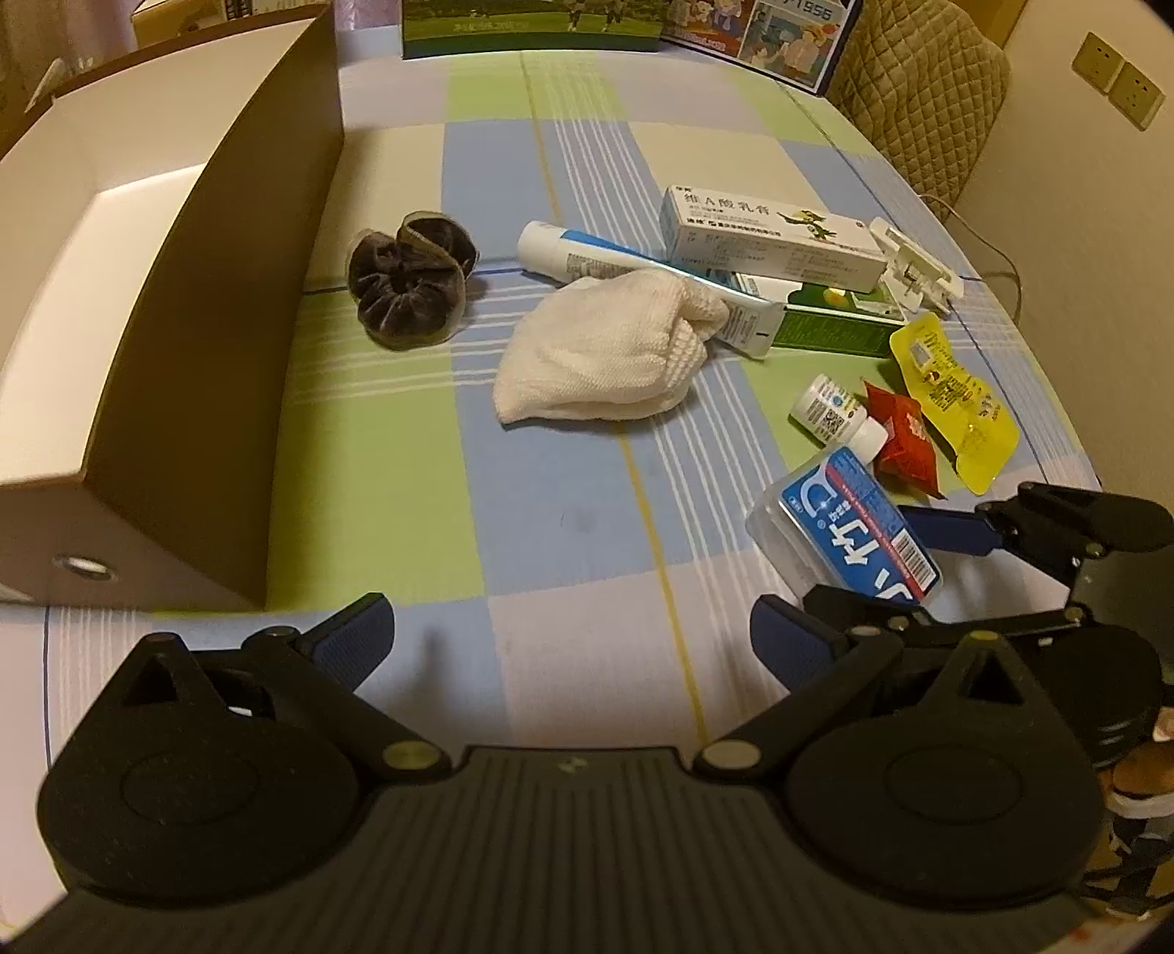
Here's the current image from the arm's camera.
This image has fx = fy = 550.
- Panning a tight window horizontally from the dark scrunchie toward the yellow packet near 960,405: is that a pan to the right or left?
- Right
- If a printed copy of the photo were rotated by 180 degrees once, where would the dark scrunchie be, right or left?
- Right
